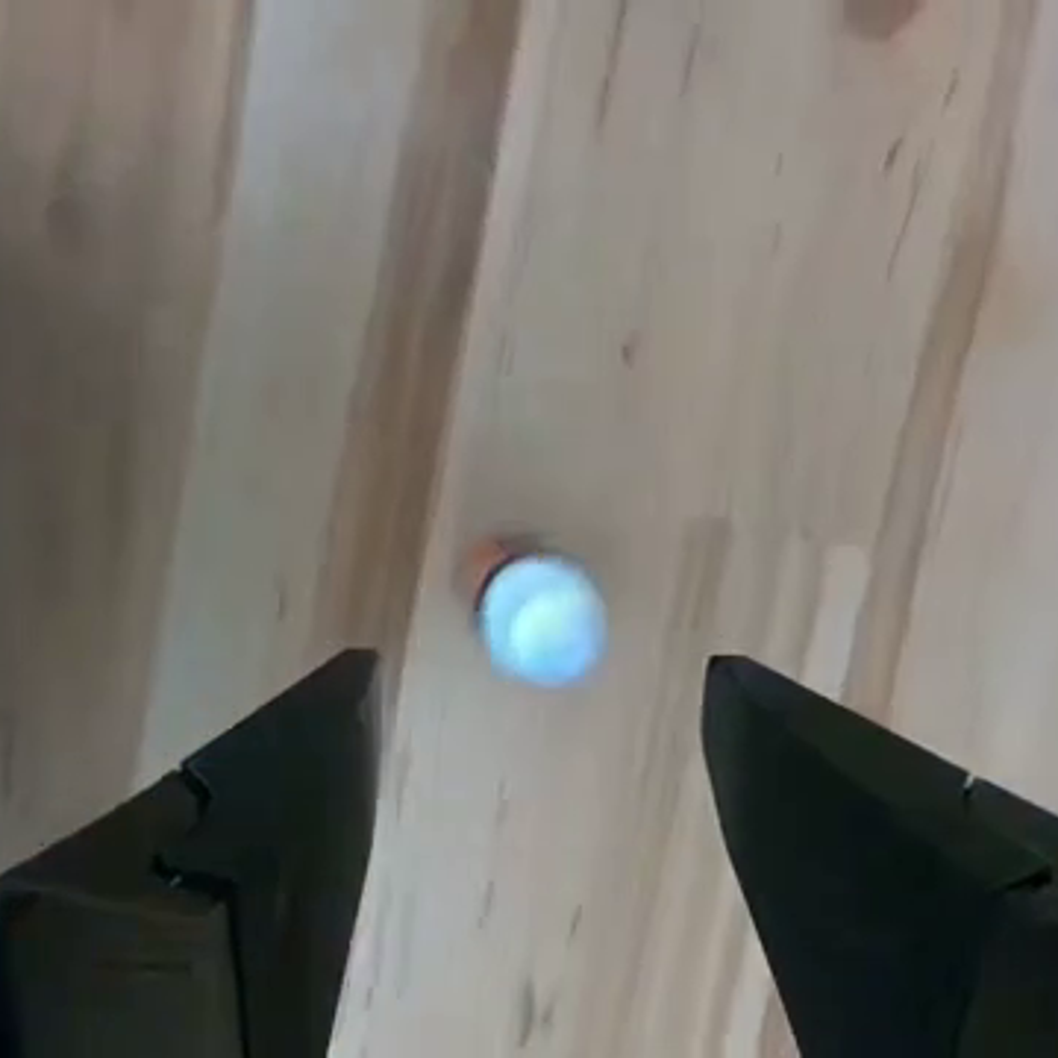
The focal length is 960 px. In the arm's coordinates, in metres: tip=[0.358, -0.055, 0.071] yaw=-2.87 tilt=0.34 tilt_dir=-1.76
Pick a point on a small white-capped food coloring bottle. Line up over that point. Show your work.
Small white-capped food coloring bottle: pixel (539, 621)
Going straight down, the gripper lands at: (516, 664)
Gap right in the picture ≈ 0.003 m
Gap up in the picture ≈ 0.006 m
Picture right, in the arm's axes = (cos(yaw), sin(yaw)) = (cos(-2.87), sin(-2.87)) = (-0.963, -0.268)
Picture up, in the arm's axes = (-sin(yaw), cos(yaw)) = (0.268, -0.963)
Move = gap right × picture right + gap up × picture up = 0.003 × (-0.963, -0.268) + 0.006 × (0.268, -0.963) = (-0.001, -0.007) m
New position = tip + move = (0.358, -0.055) + (-0.001, -0.007) = (0.357, -0.062) m
Length of the move = √((-0.001)² + (-0.007)²) = 0.007 m
Already lined up (within 0.02 m)? 0.007 < 0.02, so yes
